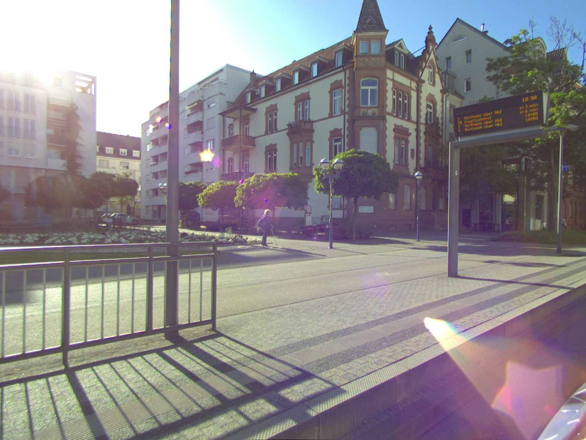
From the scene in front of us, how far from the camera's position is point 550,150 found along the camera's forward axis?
66.2 ft

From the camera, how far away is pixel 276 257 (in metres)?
12.4

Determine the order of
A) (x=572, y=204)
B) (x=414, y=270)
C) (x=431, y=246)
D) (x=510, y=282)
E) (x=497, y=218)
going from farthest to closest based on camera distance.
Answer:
(x=572, y=204) > (x=497, y=218) > (x=431, y=246) > (x=414, y=270) > (x=510, y=282)

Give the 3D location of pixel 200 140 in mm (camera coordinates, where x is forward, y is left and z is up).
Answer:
(50232, 12829, 10651)

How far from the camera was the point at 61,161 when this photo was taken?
4409cm

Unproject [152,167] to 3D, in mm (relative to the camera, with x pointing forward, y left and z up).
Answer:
(63029, 24505, 8735)

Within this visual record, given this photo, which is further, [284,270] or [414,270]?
[284,270]

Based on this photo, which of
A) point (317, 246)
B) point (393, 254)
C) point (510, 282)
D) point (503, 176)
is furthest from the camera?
point (503, 176)

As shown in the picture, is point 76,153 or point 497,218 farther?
point 76,153

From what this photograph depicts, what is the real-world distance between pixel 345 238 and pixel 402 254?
8482 millimetres

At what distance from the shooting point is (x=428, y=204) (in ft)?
113

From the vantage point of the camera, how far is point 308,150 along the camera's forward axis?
38.2 m

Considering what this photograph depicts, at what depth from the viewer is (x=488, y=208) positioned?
127 ft

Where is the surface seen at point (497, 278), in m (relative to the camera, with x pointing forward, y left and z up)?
(7.12, -3.98, -1.10)

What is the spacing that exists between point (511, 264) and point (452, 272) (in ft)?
9.26

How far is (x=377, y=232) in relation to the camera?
87.6 feet

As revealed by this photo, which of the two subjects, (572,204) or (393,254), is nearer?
(393,254)

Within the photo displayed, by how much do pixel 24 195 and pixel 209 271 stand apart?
45682 mm

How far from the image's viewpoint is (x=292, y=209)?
117 ft

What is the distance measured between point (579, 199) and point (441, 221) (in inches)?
1152

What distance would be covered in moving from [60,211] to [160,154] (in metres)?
19.2

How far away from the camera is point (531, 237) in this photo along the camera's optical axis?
20.6m

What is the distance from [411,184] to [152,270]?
2773 cm
